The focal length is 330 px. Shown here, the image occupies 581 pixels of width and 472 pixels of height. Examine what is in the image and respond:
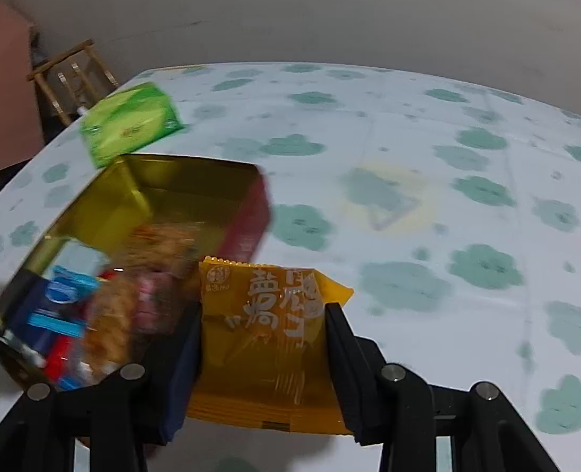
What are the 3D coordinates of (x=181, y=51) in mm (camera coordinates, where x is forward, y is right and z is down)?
(1256, -486, -846)

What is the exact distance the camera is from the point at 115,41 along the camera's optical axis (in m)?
1.302

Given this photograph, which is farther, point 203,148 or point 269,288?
point 203,148

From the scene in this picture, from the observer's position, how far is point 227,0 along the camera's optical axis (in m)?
1.025

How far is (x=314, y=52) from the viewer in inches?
42.96

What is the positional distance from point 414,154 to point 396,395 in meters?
0.304

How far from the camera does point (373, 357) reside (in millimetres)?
87

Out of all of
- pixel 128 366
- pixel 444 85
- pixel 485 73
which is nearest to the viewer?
pixel 128 366

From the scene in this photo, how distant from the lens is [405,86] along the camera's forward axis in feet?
1.438

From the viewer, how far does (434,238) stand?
0.254 meters

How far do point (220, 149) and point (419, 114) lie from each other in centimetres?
25.8

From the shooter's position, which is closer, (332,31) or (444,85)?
(444,85)

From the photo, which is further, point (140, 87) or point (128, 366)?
point (140, 87)

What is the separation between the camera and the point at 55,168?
16.13 inches

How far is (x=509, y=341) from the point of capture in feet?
0.611

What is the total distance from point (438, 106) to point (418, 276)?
282 mm

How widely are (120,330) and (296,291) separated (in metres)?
0.126

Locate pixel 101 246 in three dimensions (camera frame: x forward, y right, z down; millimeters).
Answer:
(286, -187, 12)

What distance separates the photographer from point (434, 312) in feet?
0.695

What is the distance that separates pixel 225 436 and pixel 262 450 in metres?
0.025

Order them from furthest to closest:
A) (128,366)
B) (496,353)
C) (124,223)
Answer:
(124,223)
(496,353)
(128,366)

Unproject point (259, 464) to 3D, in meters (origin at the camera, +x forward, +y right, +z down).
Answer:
(0.158, -0.015, 0.136)

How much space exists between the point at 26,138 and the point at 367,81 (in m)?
2.081
